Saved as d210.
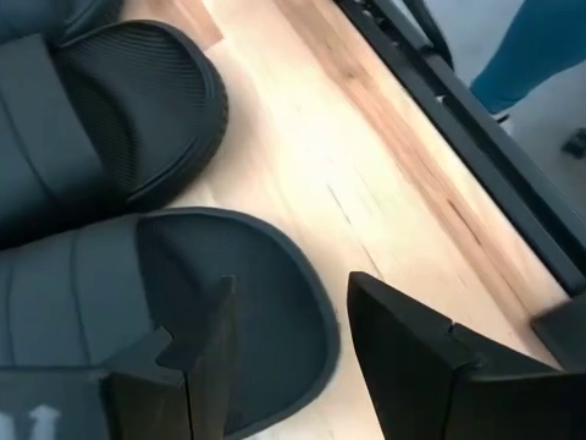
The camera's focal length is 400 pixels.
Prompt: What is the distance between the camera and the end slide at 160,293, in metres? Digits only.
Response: 0.134

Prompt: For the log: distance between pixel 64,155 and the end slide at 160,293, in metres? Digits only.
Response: 0.067

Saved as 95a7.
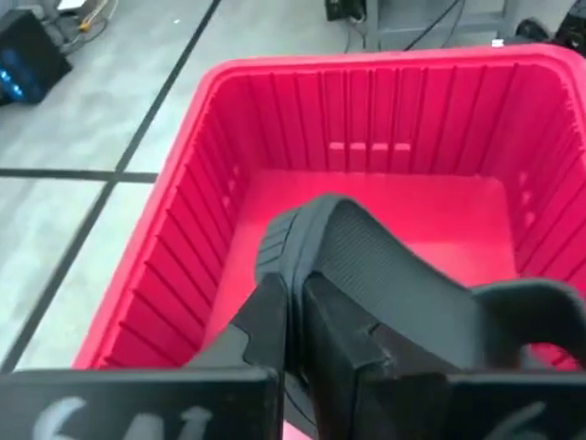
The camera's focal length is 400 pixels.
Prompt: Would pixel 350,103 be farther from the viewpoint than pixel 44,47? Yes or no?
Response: no

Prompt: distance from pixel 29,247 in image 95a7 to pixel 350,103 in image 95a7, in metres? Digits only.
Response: 2.073

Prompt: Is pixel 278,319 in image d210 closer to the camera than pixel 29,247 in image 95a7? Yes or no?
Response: yes

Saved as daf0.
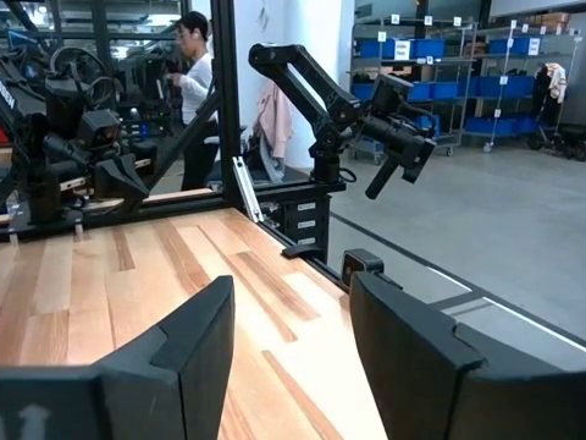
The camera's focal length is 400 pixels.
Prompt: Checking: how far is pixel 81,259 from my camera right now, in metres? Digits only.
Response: 0.589

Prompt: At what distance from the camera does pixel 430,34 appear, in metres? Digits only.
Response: 5.297

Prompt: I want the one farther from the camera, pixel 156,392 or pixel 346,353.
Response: pixel 346,353

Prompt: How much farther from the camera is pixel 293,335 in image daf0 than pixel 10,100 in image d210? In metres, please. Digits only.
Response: 0.269

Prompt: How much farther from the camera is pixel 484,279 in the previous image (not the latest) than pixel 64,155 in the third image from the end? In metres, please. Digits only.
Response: 0.385

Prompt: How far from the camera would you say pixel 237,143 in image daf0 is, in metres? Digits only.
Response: 0.805

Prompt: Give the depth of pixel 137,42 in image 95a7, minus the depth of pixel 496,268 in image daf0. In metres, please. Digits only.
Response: 0.449

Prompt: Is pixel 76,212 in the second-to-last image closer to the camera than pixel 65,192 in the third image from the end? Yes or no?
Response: no

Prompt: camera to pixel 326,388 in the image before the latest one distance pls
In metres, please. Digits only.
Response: 0.076

